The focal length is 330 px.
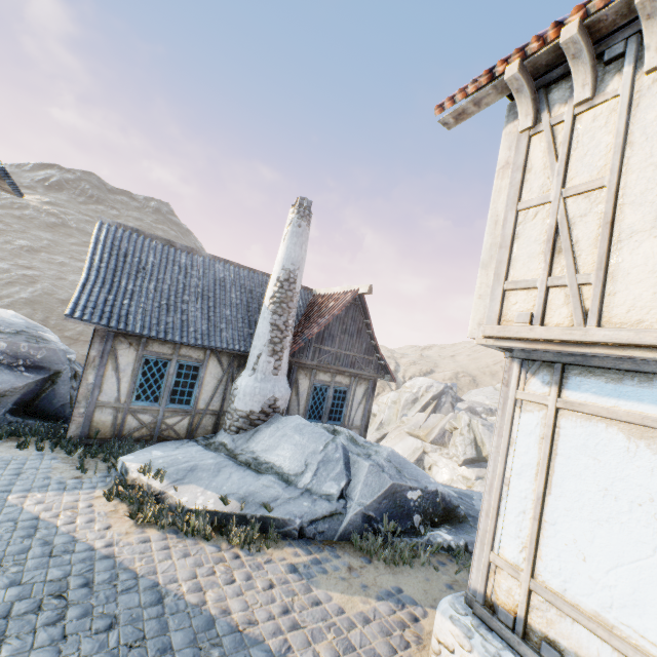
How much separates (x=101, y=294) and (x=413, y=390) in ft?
123

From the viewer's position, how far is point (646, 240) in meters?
2.62

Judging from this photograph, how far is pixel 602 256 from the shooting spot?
2.83m

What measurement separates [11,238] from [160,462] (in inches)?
2537

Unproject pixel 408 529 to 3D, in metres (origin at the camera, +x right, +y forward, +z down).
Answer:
(1.70, 7.01, 4.28)

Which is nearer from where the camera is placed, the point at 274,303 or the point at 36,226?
the point at 274,303

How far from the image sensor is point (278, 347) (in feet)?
31.7

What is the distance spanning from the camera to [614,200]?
9.33 feet

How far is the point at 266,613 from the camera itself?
14.1 feet

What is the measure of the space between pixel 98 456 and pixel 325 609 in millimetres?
6397

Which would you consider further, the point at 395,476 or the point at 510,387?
the point at 395,476

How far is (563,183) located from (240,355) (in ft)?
29.6

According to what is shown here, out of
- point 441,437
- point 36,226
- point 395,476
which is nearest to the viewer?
point 395,476

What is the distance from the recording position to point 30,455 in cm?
718

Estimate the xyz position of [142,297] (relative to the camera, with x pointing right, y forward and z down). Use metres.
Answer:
(-5.13, 9.04, -0.86)

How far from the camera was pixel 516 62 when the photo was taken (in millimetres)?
3518

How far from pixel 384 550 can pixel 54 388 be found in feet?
31.5

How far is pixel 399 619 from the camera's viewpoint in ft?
15.3

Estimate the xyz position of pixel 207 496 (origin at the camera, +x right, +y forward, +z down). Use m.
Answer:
(-2.37, 6.45, 3.30)

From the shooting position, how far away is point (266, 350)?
9.55 metres

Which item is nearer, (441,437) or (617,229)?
(617,229)

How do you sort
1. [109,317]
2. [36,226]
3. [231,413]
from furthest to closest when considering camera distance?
[36,226] → [231,413] → [109,317]

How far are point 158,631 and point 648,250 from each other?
6131 millimetres
